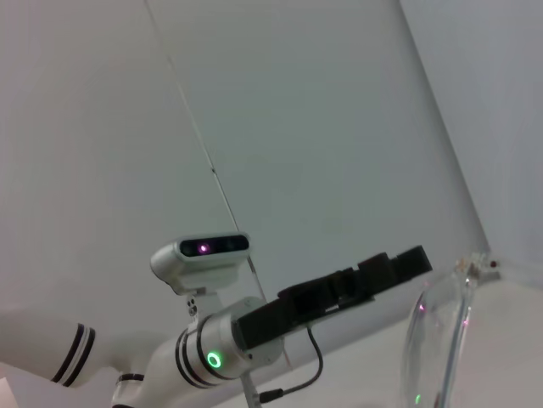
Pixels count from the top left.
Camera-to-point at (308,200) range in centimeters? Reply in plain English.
Looking through the camera, the point at (308,200) is about 80 centimeters away.
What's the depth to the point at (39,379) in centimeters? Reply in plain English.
The distance from the camera to the point at (39,379) is 74 centimeters.
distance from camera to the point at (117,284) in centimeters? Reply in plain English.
The distance between the lens and the point at (117,284) is 75 centimeters.
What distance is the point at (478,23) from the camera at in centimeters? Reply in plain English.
From the viewpoint of this photo, the point at (478,23) is 67 centimeters away.
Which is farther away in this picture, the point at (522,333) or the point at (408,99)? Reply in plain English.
For the point at (522,333) versus the point at (408,99), the deeper object is the point at (408,99).
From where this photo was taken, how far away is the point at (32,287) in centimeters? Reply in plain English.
The picture puts the point at (32,287) at a depth of 73 centimeters.
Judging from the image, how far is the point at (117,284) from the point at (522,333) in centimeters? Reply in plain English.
The estimated distance from the point at (522,333) to the point at (117,284) is 56 centimeters.
